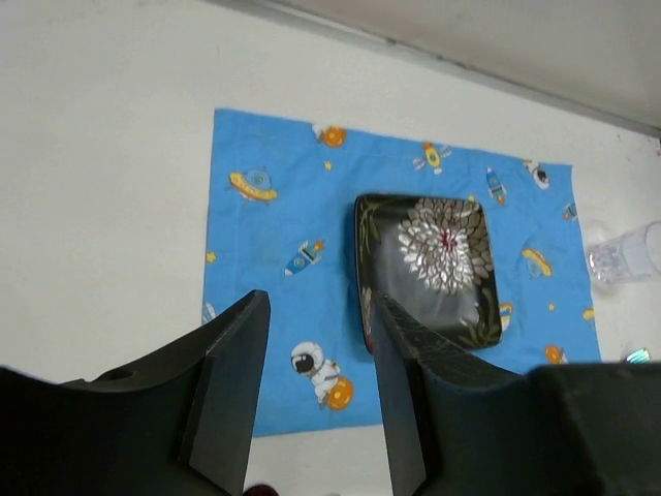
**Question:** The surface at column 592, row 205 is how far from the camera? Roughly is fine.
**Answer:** Roughly 0.65 meters.

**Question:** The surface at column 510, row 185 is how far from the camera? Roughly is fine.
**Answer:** Roughly 0.59 meters.

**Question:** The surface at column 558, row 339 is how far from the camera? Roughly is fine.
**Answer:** Roughly 0.56 meters.

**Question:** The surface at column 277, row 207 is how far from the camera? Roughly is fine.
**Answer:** Roughly 0.46 meters.

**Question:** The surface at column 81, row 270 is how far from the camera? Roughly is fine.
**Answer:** Roughly 0.38 meters.

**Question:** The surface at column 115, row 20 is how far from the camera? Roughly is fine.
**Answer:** Roughly 0.45 meters.

